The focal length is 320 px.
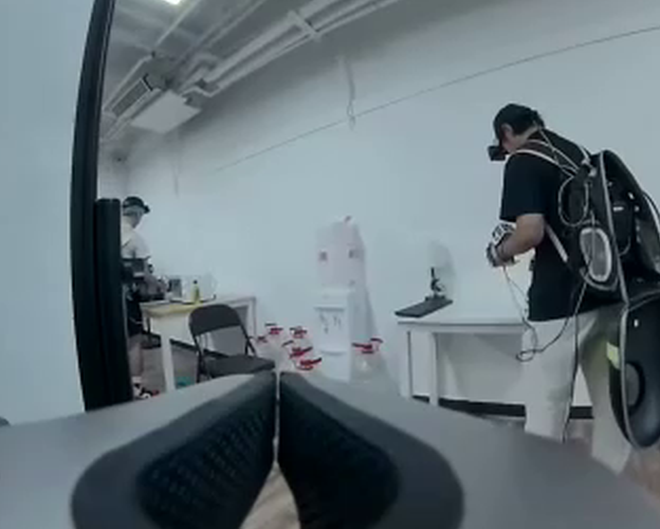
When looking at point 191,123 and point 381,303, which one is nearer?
point 381,303

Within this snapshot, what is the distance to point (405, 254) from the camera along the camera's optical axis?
228.0cm

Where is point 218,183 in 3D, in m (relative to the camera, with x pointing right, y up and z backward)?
(-1.223, 0.893, -3.298)

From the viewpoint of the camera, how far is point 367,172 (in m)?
2.392

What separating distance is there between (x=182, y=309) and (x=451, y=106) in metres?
2.557

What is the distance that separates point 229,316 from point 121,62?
2.902 metres

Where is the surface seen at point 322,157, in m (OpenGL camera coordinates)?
(-0.048, 0.896, -2.592)

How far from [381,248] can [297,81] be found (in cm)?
176.2

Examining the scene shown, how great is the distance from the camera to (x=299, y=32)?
2.069 meters

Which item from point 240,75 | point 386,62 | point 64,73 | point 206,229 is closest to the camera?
point 64,73

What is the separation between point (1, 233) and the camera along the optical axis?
0.554 ft

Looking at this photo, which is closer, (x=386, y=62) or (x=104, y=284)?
(x=104, y=284)

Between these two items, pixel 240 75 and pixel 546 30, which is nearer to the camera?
pixel 546 30

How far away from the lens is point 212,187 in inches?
131.65

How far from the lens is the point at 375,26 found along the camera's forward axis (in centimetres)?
222.9

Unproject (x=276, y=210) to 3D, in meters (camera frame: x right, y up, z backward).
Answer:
(-0.493, 0.494, -2.877)

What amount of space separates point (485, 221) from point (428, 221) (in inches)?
14.82

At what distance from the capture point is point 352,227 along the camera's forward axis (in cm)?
236.7

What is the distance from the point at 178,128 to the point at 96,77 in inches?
169.64

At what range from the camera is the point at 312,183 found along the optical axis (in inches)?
104.62

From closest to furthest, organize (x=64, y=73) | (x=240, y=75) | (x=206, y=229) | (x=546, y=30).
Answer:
(x=64, y=73) → (x=546, y=30) → (x=240, y=75) → (x=206, y=229)

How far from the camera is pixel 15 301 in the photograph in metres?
0.178

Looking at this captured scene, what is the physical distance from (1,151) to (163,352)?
264.8 centimetres
